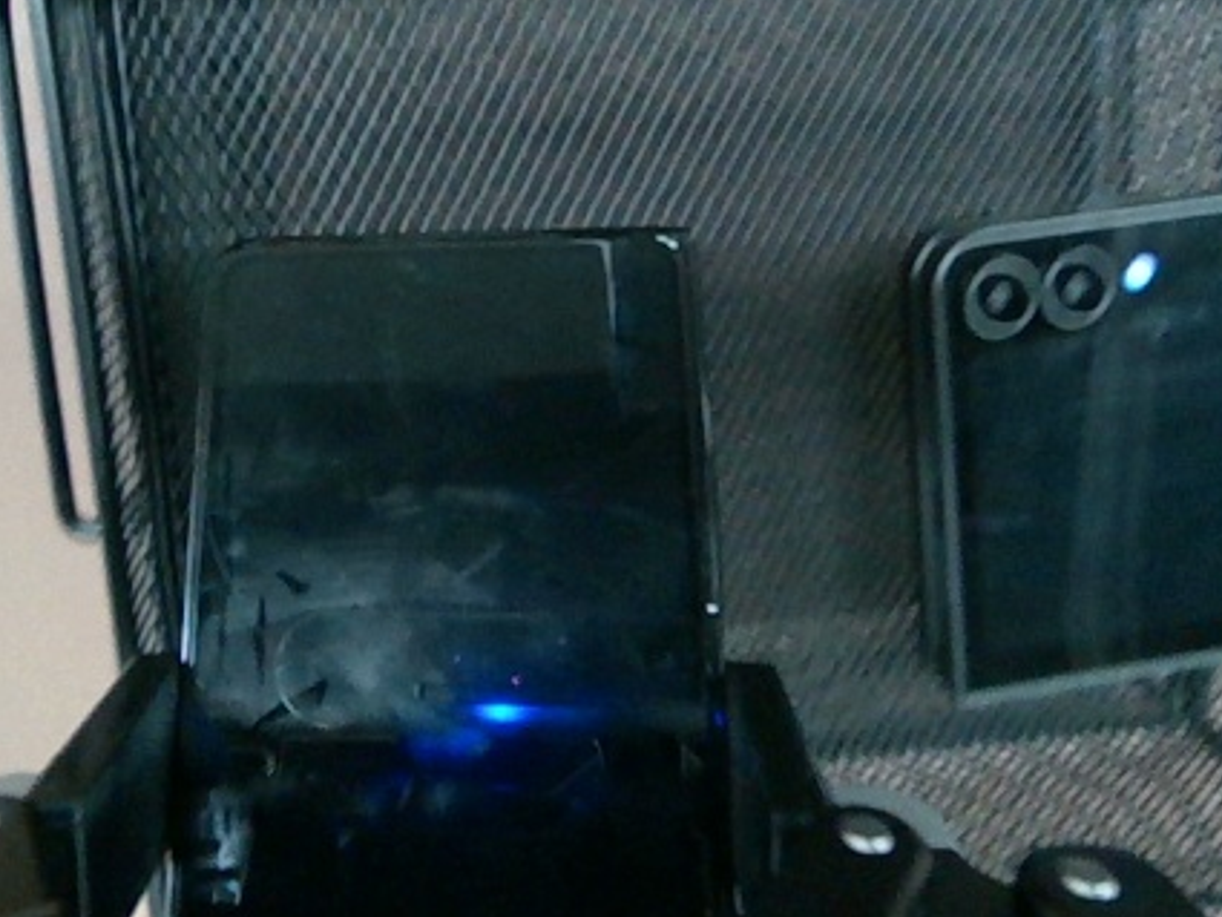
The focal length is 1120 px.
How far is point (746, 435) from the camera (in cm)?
32.1
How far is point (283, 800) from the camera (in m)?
0.144
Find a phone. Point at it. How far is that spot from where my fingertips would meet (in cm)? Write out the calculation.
Where the fingertips would meet: at (463, 705), depth: about 16.4 cm
Phone: at (1125, 369), depth: about 18.5 cm
Ahead = object depth - fingertip depth = 18.5 - 16.4 = 2.1 cm
Right of the fingertips: about 10.9 cm
Down from the fingertips: about -4.8 cm
Straight-line distance = sqrt(ahead^2 + right^2 + down^2) = sqrt(2.1^2 + 10.9^2 + (-4.8)^2) = 12.1 cm
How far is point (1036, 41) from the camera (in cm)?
31.6
